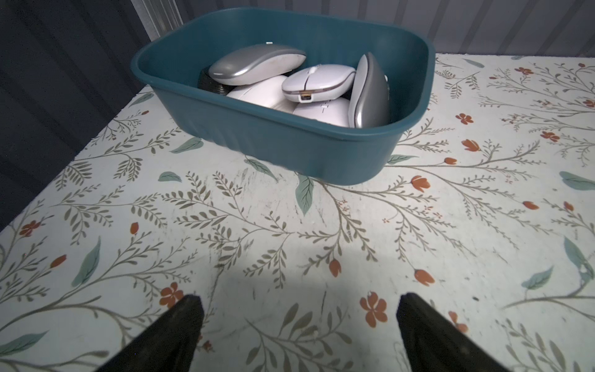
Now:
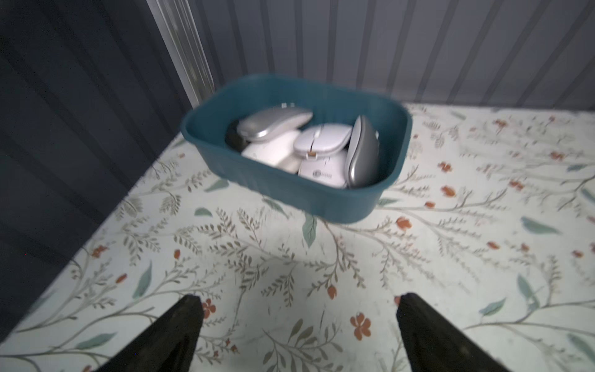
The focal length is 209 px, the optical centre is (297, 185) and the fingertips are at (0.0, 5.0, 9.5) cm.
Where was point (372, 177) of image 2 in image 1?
[383, 122]
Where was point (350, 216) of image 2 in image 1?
[356, 174]
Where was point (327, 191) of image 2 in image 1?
[330, 134]
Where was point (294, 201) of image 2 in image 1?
[285, 159]
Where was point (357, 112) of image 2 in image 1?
[360, 52]
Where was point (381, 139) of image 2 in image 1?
[391, 84]
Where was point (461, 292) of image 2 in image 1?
[497, 261]
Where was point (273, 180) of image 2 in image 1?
[258, 130]
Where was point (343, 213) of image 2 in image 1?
[347, 170]
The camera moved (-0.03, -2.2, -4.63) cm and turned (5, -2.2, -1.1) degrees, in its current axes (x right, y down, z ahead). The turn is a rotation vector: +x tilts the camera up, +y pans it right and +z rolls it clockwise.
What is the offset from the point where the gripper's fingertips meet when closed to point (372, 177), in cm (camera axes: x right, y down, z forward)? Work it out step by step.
Same point in image 1: (383, 122)
Lens distortion: small, but non-square pixels can throw off triangulation
Depth by eye ~ 22.0 cm
Right of the camera = (x - centre x) * depth / focal length = (372 - 297) * 22.0 / 209 = 7.9 cm
Down from the camera = (y - centre y) * depth / focal length = (177 - 185) * 22.0 / 209 = -0.8 cm
Offset = (right, down, depth) - fingertips = (7.9, -0.8, 22.0) - (0.0, 5.0, 9.5) = (7.9, -5.8, 12.5) cm
Would the fingertips close on that exact spot? no
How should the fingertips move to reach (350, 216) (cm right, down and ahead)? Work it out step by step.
Same point in image 1: (356, 174)
Lens distortion: small, but non-square pixels can throw off triangulation
Depth by eye ~ 20.1 cm
Right of the camera ~ 5.2 cm
Down from the camera ~ 2.8 cm
Offset = (right, down, depth) - fingertips = (5.2, 2.8, 20.1) - (0.0, 5.0, 9.5) = (5.2, -2.2, 10.6) cm
Would the fingertips close on that exact spot? no
